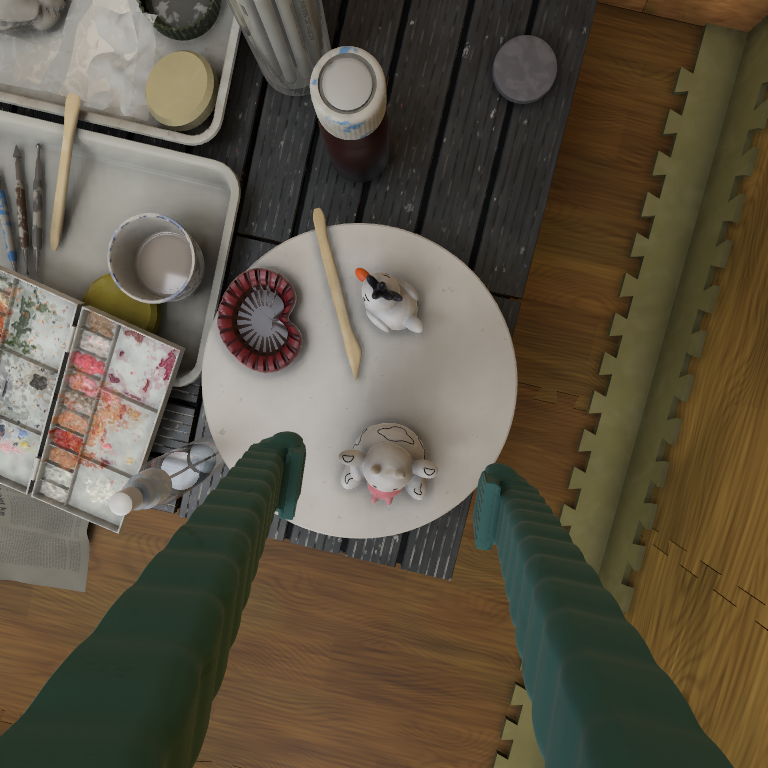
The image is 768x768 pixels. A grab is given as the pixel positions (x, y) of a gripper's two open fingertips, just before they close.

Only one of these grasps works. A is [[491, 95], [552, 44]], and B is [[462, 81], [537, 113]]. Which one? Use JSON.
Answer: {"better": "A", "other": "slips"}

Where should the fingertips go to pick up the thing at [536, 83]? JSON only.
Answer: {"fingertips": [[483, 53], [562, 90]]}

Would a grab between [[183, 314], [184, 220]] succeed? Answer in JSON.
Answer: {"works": true}

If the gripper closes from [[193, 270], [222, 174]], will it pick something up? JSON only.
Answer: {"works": false, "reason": "slips"}

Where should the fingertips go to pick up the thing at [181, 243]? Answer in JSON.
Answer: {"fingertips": [[161, 312], [191, 222]]}

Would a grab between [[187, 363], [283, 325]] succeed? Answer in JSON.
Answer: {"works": false, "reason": "finger_hits_object"}

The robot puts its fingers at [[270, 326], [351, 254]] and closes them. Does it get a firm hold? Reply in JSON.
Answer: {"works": false, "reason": "finger_hits_object"}

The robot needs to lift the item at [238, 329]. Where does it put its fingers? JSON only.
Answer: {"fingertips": [[209, 329], [311, 314]]}

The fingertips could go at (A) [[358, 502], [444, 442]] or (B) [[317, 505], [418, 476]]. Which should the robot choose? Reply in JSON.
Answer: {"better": "A", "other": "slips"}

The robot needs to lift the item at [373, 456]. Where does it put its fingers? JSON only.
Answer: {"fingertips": [[329, 455], [448, 462]]}

